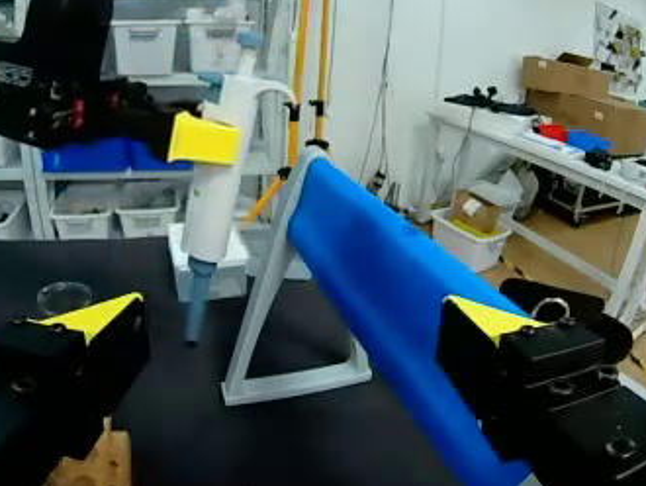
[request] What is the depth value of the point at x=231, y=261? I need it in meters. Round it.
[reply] 0.56 m
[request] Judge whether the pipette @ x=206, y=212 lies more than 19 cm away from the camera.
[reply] Yep
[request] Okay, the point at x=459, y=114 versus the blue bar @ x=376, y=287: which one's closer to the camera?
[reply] The blue bar @ x=376, y=287
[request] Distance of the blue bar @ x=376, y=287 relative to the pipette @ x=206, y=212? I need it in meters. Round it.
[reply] 0.12 m
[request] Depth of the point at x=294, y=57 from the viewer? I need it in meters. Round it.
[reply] 1.67 m
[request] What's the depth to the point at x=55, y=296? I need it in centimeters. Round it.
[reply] 41 cm
